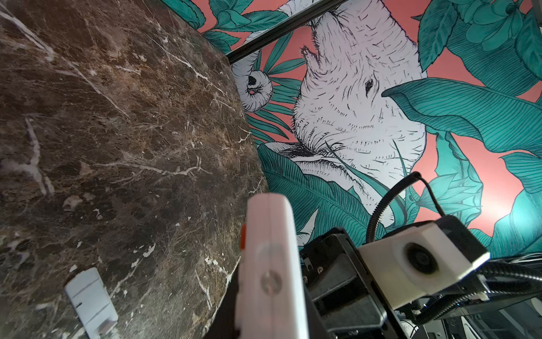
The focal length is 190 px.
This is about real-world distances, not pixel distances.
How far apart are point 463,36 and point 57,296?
1.060 meters

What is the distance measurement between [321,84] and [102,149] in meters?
0.724

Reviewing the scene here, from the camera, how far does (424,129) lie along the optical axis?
26.40 inches

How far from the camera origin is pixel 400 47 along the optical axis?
66.7 cm

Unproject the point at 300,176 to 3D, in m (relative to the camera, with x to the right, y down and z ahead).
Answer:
(0.152, 0.050, 0.815)

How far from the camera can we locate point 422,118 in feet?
2.196

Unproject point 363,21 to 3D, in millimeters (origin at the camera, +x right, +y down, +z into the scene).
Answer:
(359, -481, 690)

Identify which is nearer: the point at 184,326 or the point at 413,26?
the point at 184,326

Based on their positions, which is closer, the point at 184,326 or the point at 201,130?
the point at 184,326

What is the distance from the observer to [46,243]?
16.9 cm

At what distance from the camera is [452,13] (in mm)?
616

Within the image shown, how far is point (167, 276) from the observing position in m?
0.267

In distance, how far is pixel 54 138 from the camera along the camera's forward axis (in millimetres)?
195

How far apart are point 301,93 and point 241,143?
0.334m

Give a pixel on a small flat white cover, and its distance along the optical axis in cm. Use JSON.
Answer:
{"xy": [91, 300], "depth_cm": 18.4}

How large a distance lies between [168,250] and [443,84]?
0.907 m

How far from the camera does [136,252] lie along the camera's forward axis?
238mm

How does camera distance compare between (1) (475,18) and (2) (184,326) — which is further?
(1) (475,18)
